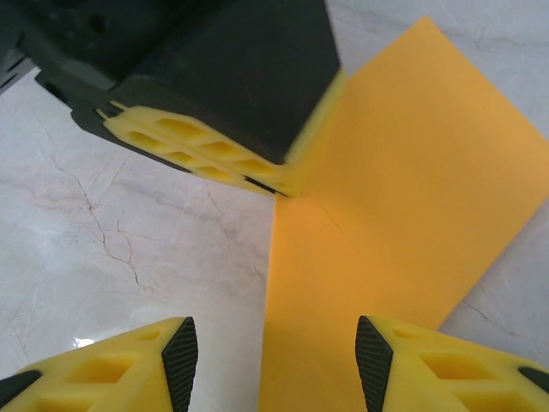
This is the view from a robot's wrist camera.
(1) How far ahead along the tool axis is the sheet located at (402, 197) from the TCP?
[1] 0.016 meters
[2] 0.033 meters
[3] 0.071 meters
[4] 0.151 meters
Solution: [3]
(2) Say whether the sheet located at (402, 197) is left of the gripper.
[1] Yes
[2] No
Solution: [2]
